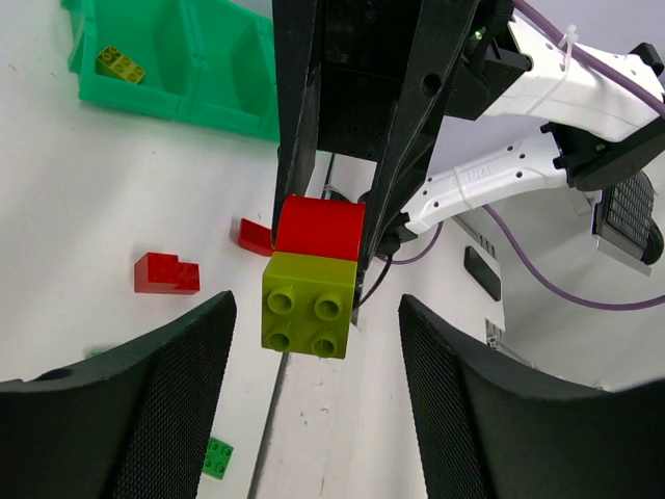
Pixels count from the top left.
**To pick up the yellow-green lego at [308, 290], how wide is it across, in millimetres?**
Maybe 29 millimetres.

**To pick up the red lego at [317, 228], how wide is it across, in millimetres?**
Maybe 31 millimetres.

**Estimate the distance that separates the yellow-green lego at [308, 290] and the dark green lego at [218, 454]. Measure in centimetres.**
I get 35.4 centimetres.

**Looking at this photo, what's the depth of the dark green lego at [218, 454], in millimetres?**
It's about 409 millimetres away.

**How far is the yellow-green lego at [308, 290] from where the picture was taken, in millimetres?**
Roughly 131 millimetres from the viewpoint.

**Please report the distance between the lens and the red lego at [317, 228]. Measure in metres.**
It's roughly 0.151 metres from the lens.

